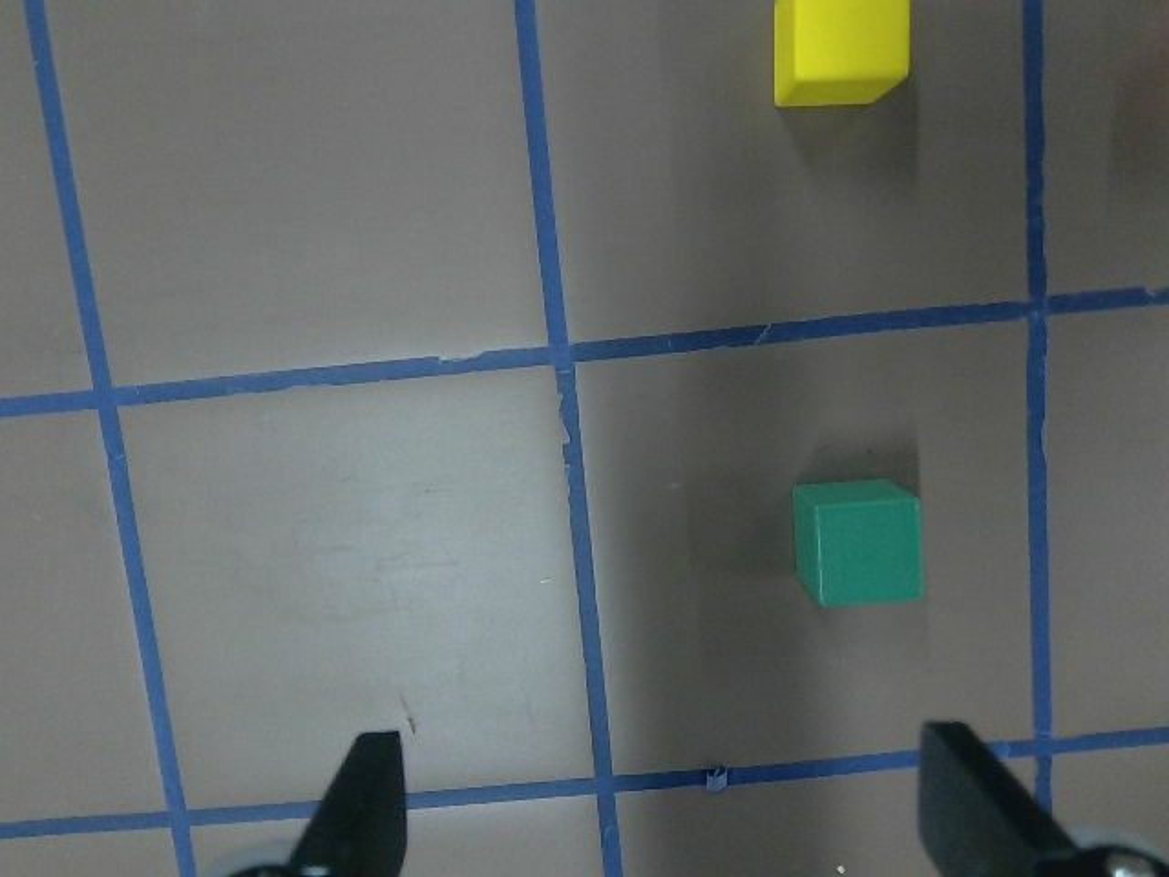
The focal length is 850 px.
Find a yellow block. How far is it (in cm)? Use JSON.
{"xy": [839, 48], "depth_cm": 36.5}
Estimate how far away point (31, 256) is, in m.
0.43
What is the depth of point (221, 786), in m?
0.47
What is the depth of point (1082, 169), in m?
0.42
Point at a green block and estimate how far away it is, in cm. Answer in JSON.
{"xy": [859, 543], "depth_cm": 39.7}
